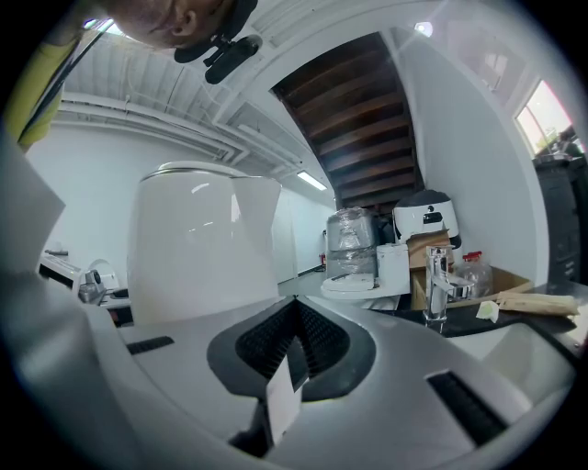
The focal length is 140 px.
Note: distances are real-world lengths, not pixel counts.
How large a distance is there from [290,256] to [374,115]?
9.981 feet

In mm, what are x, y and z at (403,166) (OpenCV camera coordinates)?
(1442, -866, 1489)

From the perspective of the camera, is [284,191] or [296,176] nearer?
[284,191]

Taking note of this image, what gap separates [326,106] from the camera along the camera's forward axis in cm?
124.5

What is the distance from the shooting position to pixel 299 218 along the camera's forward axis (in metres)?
3.76

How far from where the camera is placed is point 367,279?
972 millimetres

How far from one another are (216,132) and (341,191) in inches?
83.07

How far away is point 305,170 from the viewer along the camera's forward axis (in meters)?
2.90

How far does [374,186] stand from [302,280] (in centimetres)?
257.4

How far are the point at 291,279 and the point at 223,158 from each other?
9.773ft

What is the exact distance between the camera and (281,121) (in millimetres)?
1577

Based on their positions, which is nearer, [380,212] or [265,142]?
[265,142]

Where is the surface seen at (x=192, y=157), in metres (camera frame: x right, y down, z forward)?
(-1.575, -1.125, 1.681)

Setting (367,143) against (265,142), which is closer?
(367,143)

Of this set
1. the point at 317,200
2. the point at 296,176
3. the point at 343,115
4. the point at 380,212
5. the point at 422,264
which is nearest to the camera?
the point at 422,264

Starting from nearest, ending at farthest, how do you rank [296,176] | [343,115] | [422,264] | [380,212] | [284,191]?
[422,264] < [343,115] < [380,212] < [284,191] < [296,176]

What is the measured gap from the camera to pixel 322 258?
4.60 m

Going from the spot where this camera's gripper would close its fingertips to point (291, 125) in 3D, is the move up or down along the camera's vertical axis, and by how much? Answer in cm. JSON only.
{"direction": "up", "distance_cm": 152.9}

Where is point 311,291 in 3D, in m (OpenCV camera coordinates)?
(0.316, 1.201, 2.627)

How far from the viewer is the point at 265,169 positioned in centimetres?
288.2

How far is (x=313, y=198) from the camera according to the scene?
4.51m

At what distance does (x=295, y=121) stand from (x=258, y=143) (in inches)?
28.29

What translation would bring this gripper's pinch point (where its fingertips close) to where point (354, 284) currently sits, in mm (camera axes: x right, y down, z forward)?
(429, 332, 825)

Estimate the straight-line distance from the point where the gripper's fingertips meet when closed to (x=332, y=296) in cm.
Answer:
103.6

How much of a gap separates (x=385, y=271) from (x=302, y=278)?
9.297 ft

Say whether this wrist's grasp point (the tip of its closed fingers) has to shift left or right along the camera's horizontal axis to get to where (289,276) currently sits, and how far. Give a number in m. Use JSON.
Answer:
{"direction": "left", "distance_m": 0.138}

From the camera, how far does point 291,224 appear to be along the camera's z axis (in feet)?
11.27
